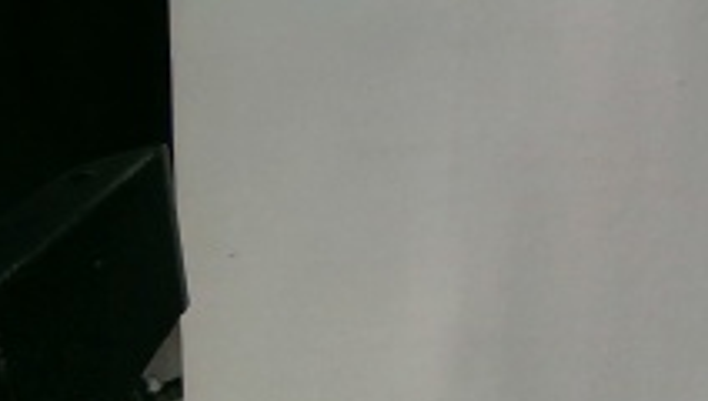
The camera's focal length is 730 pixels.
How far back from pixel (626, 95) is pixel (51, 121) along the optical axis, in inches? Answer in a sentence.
I'd say 5.2 inches.

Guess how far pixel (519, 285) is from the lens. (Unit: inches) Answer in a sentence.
Its depth is about 9.8 inches.

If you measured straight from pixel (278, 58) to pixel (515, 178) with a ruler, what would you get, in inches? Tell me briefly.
3.6 inches

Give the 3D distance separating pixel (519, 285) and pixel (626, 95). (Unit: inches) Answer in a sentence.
It comes to 2.9 inches.

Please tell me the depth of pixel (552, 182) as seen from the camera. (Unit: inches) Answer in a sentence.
Its depth is about 9.5 inches.

